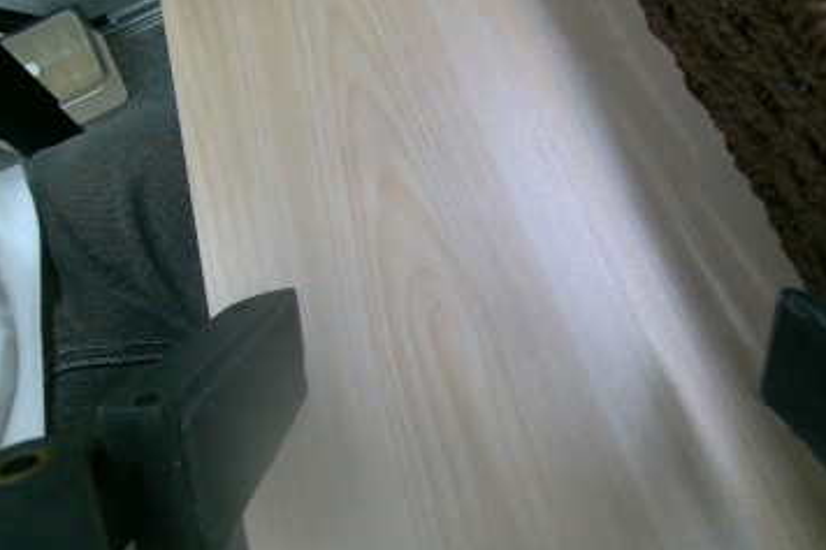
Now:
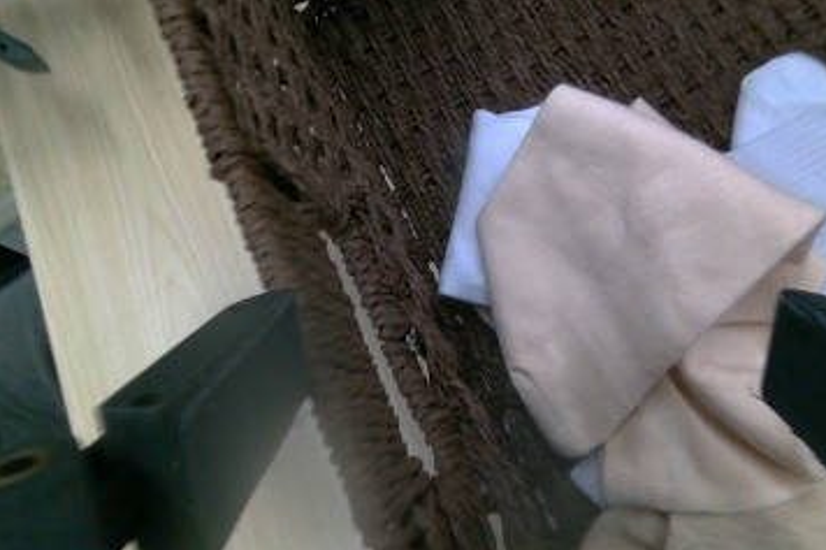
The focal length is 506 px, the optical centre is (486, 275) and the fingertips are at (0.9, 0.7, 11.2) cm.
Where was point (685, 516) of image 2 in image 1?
out of view
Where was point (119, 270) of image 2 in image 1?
[284, 68]
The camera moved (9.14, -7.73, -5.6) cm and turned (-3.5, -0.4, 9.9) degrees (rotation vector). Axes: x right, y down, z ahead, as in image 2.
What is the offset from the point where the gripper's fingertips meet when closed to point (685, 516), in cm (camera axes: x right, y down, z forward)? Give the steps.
Same point in image 1: out of view, so can't triangulate
Depth ~ 15.1 cm
Right of the camera = (x - centre x) * depth / focal length = (685 - 486) * 15.1 / 506 = 5.9 cm
Down from the camera = (y - centre y) * depth / focal length = (516 - 275) * 15.1 / 506 = 7.2 cm
From the fingertips = (right, down, depth) - fingertips = (5.9, 7.2, 15.1) - (0.9, 0.7, 11.2) = (5.0, 6.5, 3.9) cm
Between the fingers? no
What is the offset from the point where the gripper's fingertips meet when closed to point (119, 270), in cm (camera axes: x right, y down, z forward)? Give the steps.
Same point in image 1: (284, 68)
Lens distortion: small
Corrected for the turn = (284, 68) rotated by (3.5, 0.4, -9.9) degrees = (247, 71)
Shift in y = 71 - 270 = -199 px
Pixels from centre = 71 - 275 = -204 px
Depth = (focal length * move down - pixels from centre * move ahead) / shift = (506 * (-7.73) - (-204) * (-5.6)) / (-199) = (-3911.38 - 1142.4) / (-199) = -5053.78 / (-199) = 25.4 cm
Right of the camera ~ -18.6 cm
Down from the camera ~ -0.3 cm
From the fingertips = (right, down, depth) - fingertips = (-18.6, -0.3, 25.4) - (0.9, 0.7, 11.2) = (-19.5, -1.0, 14.2) cm
Between the fingers? no
